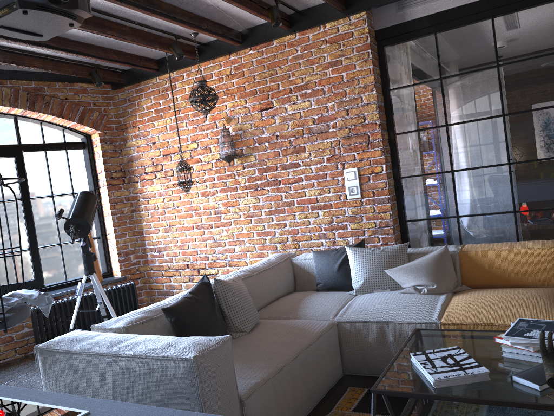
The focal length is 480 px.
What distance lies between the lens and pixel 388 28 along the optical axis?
400 centimetres

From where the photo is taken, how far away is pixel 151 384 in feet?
6.49

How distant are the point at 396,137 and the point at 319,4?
1.29 metres

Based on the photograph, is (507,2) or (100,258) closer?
(507,2)

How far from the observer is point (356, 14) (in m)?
3.93

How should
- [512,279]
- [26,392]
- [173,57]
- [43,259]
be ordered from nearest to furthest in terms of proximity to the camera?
[26,392] → [512,279] → [173,57] → [43,259]

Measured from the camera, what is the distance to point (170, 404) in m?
1.93

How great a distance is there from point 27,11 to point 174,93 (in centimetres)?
285

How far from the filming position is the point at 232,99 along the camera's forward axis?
460 cm

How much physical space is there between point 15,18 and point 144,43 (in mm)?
1974

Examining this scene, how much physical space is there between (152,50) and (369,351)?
3.43 meters

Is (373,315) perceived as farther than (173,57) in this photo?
No

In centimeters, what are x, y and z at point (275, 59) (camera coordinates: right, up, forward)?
(-2, 137, 434)

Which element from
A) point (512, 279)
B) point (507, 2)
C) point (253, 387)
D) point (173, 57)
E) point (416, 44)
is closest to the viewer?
point (253, 387)

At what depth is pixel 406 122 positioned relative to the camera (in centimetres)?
404

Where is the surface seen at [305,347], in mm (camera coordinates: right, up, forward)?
(162, -760, 2678)

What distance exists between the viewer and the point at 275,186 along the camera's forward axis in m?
4.48

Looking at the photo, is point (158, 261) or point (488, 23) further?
point (158, 261)

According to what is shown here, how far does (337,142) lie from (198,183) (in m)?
1.56

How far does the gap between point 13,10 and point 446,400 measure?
7.92 feet

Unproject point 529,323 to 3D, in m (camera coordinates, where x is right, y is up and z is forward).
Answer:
(1.12, -0.50, 2.13)

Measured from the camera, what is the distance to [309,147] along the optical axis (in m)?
4.27

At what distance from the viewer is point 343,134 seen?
4105 millimetres
